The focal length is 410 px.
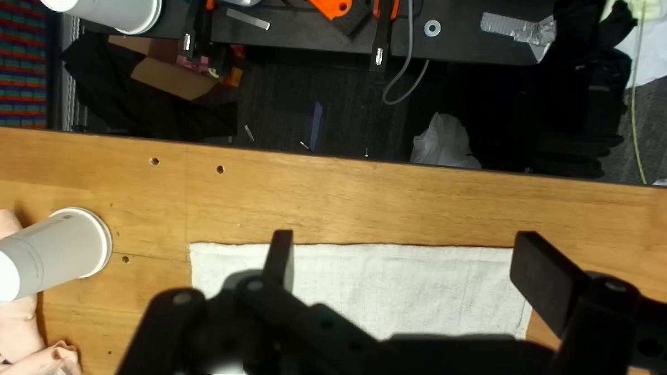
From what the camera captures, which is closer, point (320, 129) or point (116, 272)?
point (116, 272)

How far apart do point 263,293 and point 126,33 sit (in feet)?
1.800

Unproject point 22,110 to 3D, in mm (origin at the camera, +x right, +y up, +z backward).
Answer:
(-936, 231, -1219)

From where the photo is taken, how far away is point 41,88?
1.262 metres

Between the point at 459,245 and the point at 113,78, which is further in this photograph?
the point at 113,78

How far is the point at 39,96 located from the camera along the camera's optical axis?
4.156ft

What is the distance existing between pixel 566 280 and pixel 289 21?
18.60 inches

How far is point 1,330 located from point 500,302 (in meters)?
0.619

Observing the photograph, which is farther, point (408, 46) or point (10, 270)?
point (408, 46)

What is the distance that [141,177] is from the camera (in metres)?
0.483

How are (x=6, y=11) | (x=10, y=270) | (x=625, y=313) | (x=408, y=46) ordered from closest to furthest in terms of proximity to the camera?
(x=625, y=313), (x=10, y=270), (x=408, y=46), (x=6, y=11)

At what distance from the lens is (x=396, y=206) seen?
44.7cm

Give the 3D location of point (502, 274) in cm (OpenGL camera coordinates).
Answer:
(18.2, -9.4, -44.4)

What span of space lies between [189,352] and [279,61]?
1.298 metres

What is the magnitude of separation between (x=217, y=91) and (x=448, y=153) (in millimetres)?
772

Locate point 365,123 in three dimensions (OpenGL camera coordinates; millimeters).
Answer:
(100, 202, -1297)

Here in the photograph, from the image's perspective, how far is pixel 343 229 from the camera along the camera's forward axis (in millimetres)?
460

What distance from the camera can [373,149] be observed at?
1310mm

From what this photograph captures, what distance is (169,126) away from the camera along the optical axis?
4.061ft

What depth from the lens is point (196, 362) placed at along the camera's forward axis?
0.107m

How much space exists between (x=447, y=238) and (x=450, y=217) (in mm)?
23

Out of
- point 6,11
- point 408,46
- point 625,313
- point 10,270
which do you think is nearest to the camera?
point 625,313

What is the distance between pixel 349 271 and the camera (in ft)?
1.533
